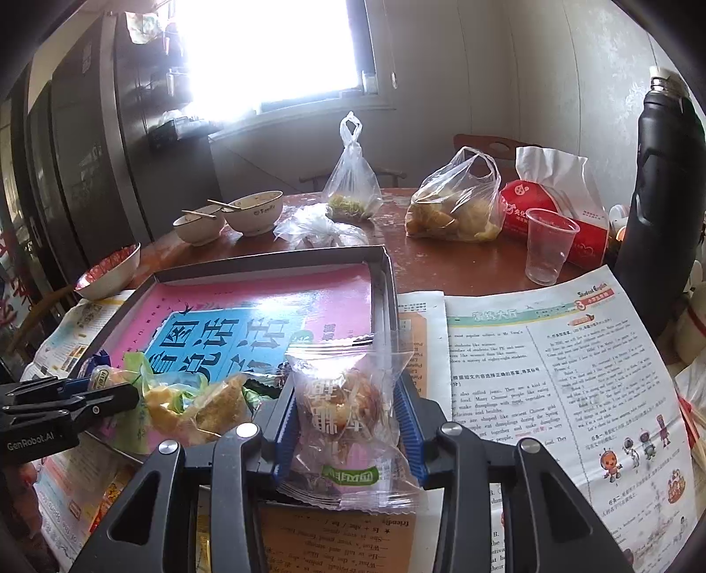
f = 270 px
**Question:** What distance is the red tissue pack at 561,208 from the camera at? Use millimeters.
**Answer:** 264 millimeters

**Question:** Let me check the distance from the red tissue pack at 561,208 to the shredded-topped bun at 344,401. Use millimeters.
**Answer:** 373 millimeters

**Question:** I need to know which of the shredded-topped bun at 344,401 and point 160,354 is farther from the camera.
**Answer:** point 160,354

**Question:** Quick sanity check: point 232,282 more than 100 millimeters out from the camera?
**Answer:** yep

